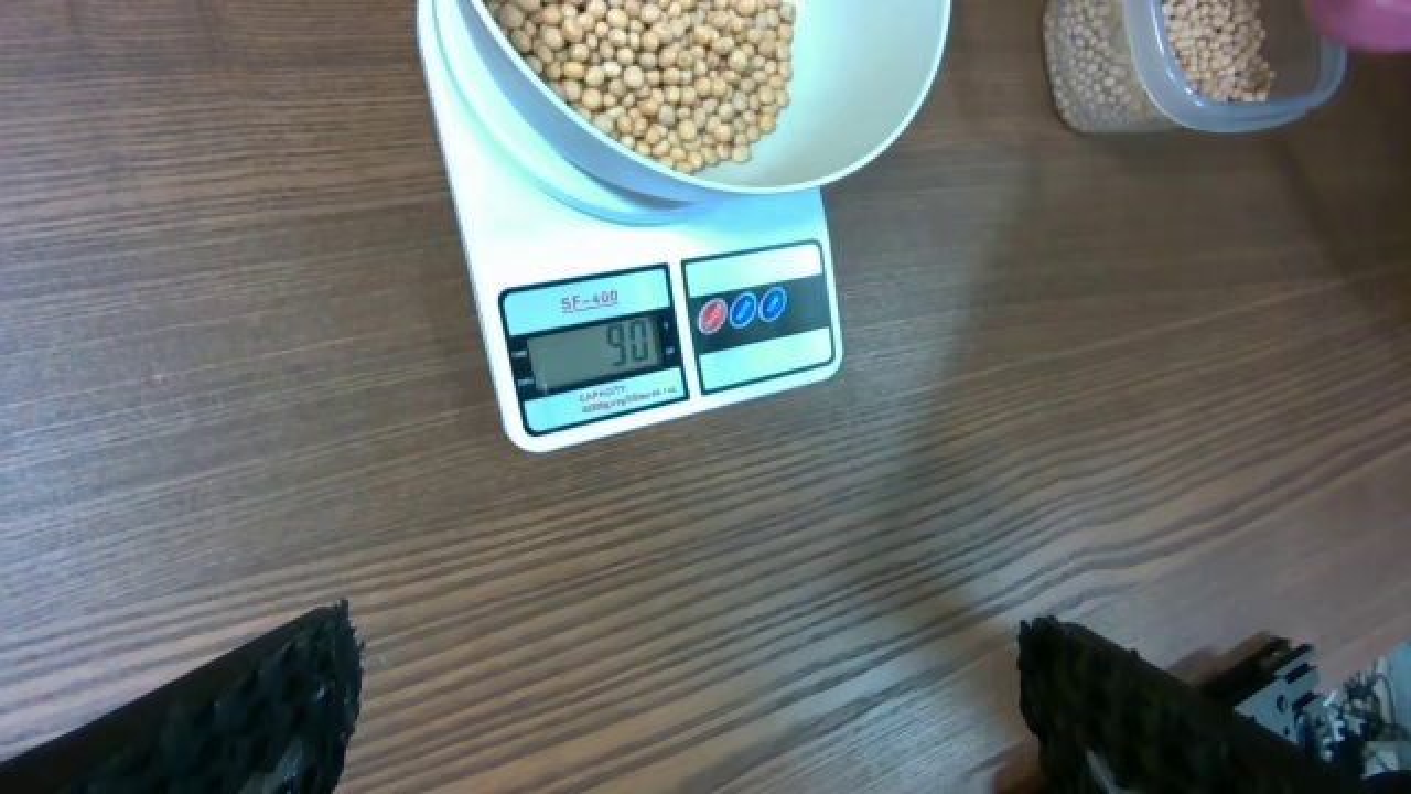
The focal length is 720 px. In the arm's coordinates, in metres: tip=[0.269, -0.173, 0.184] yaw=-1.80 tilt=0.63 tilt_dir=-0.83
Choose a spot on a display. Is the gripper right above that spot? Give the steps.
Display: at (605, 351)
Going straight down, the gripper lands at: (509, 509)
Offset right in the picture ~ 0.032 m
Offset up in the picture ~ 0.061 m
Picture right, in the arm's axes = (cos(yaw), sin(yaw)) = (cos(-1.80), sin(-1.80)) = (-0.227, -0.974)
Picture up, in the arm's axes = (-sin(yaw), cos(yaw)) = (0.974, -0.227)
Move = offset right * picture right + offset up * picture up = 0.032 * (-0.227, -0.974) + 0.061 * (0.974, -0.227) = (0.052, -0.045) m
Goal = tip + move = (0.269, -0.173) + (0.052, -0.045) = (0.321, -0.218) m
Length of the move = sqrt(0.052**2 + (-0.045)**2) = 0.069 m
Lined up (within 0.02 m)? 0.069 >= 0.02, so no
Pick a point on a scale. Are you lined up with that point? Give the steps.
Scale: at (658, 301)
Going straight down, the gripper lands at: (509, 509)
Offset right in the picture ~ 0.052 m
Offset up in the picture ~ 0.082 m
Picture right, in the arm's axes = (cos(yaw), sin(yaw)) = (cos(-1.80), sin(-1.80)) = (-0.227, -0.974)
Picture up, in the arm's axes = (-sin(yaw), cos(yaw)) = (0.974, -0.227)
Move = offset right * picture right + offset up * picture up = 0.052 * (-0.227, -0.974) + 0.082 * (0.974, -0.227) = (0.068, -0.069) m
Goal = tip + move = (0.269, -0.173) + (0.068, -0.069) = (0.337, -0.242) m
Length of the move = sqrt(0.068**2 + (-0.069)**2) = 0.097 m
Lined up (within 0.02 m)? 0.097 >= 0.02, so no
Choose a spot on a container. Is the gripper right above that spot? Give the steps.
Container: at (1125, 91)
Going straight down, the gripper lands at: (509, 509)
Offset right in the picture ~ 0.288 m
Offset up in the picture ~ 0.203 m
Picture right, in the arm's axes = (cos(yaw), sin(yaw)) = (cos(-1.80), sin(-1.80)) = (-0.227, -0.974)
Picture up, in the arm's axes = (-sin(yaw), cos(yaw)) = (0.974, -0.227)
Move = offset right * picture right + offset up * picture up = 0.288 * (-0.227, -0.974) + 0.203 * (0.974, -0.227) = (0.132, -0.327) m
Goal = tip + move = (0.269, -0.173) + (0.132, -0.327) = (0.401, -0.500) m
Length of the move = sqrt(0.132**2 + (-0.327)**2) = 0.353 m
Lined up (within 0.02 m)? 0.353 >= 0.02, so no
